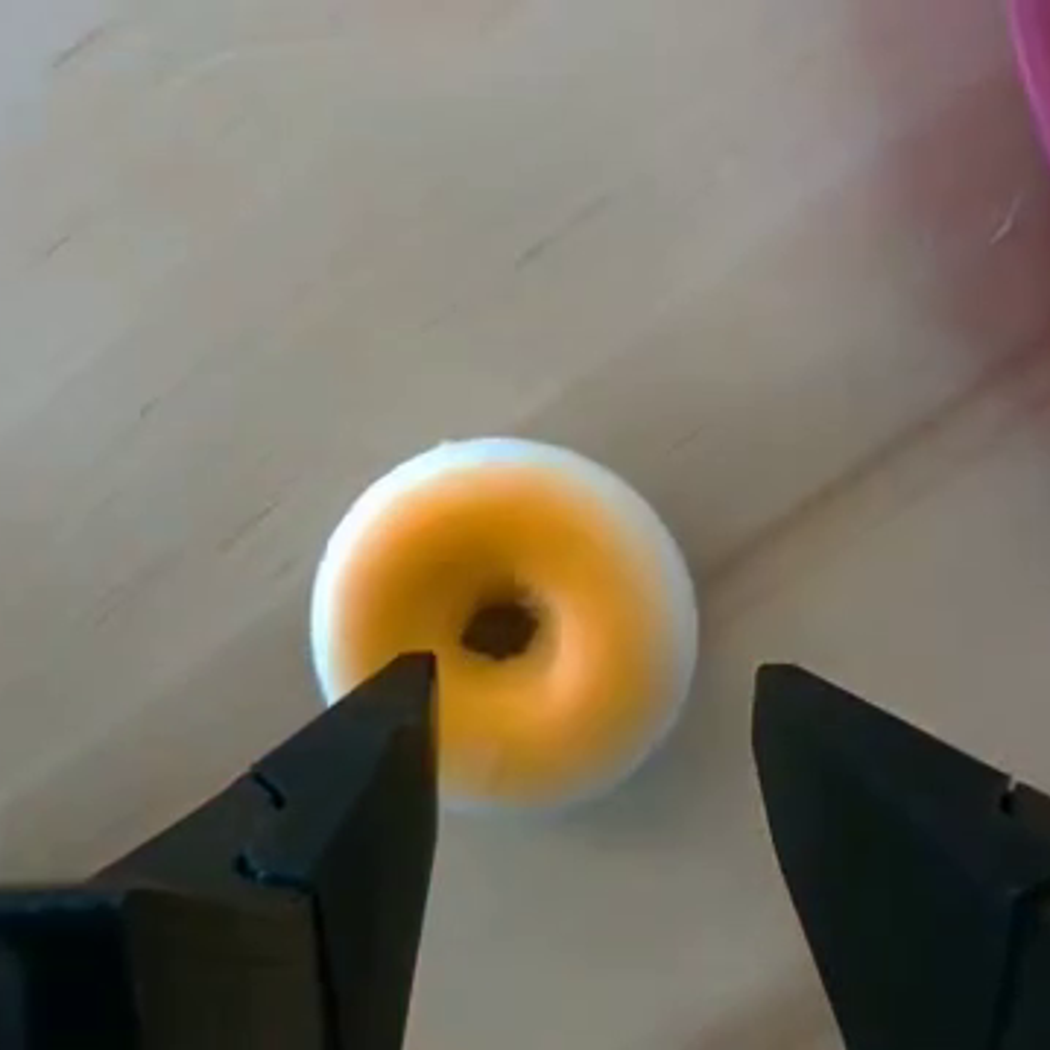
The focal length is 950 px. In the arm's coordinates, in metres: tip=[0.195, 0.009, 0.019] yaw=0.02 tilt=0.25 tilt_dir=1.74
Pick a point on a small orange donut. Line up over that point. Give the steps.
Small orange donut: pixel (504, 560)
Spot straight below the gripper: (605, 671)
Error right in the picture ≈ -0.013 m
Error up in the picture ≈ 0.015 m
Picture right, in the arm's axes = (cos(yaw), sin(yaw)) = (cos(0.02), sin(0.02)) = (1.000, 0.020)
Picture up, in the arm's axes = (-sin(yaw), cos(yaw)) = (-0.020, 1.000)
Move = error right × picture right + error up × picture up = -0.013 × (1.000, 0.020) + 0.015 × (-0.020, 1.000) = (-0.013, 0.015) m
Goal = tip + move = (0.195, 0.009) + (-0.013, 0.015) = (0.182, 0.024) m
Distance to move = √((-0.013)² + 0.015²) = 0.01985 m
Lined up already (within 0.02 m)? 0.01985 < 0.02, so yes
